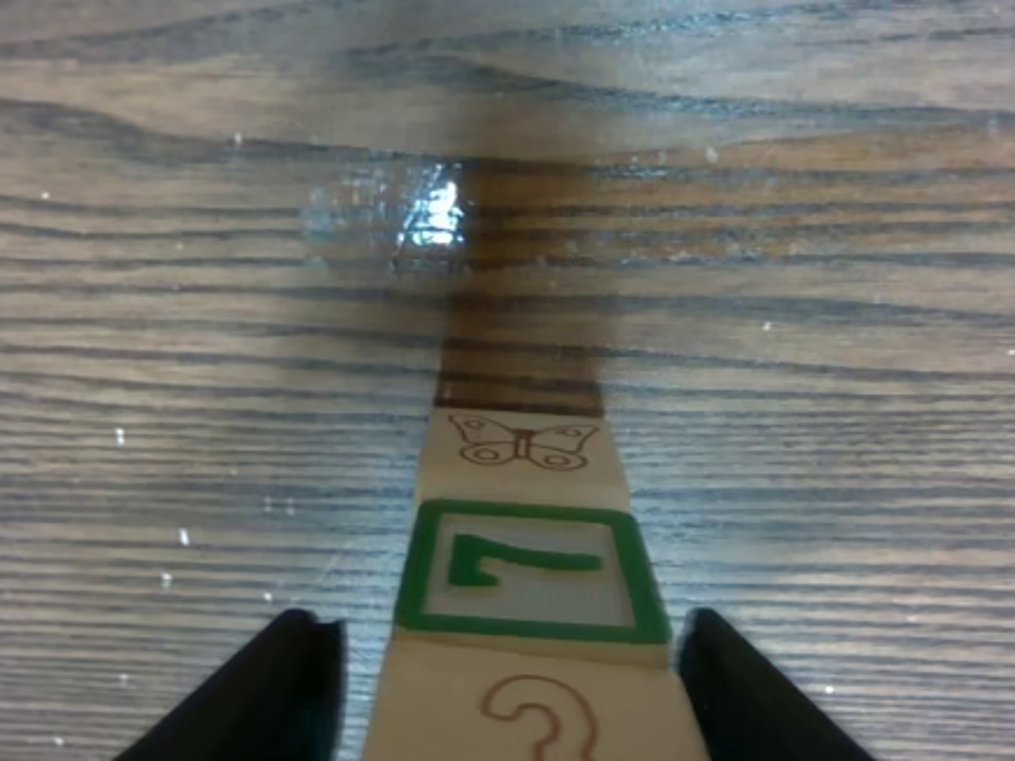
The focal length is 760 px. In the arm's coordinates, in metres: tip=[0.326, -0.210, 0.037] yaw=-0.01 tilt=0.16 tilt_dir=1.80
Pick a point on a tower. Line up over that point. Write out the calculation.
Tower: pixel (528, 575)
Where the gripper would land: (487, 494)
Error right in the image ~ 0.006 m
Error up in the image ~ 0.014 m, after correcting for the viewing angle (in raw pixels, the point is below the landing spot)
Image right, in the arm's axes = (cos(yaw), sin(yaw)) = (cos(-0.01), sin(-0.01)) = (1.000, -0.010)
Image up, in the arm's axes = (-sin(yaw), cos(yaw)) = (0.010, 1.000)
Move = error right * image right + error up * image up = 0.006 * (1.000, -0.010) + 0.014 * (0.010, 1.000) = (0.006, 0.014) m
Goal = tip + move = (0.326, -0.210) + (0.006, 0.014) = (0.332, -0.196) m
Distance to move = sqrt(0.006**2 + 0.014**2) = 0.015 m
Lined up before moving (within 0.02 m)? 0.015 < 0.02, so yes
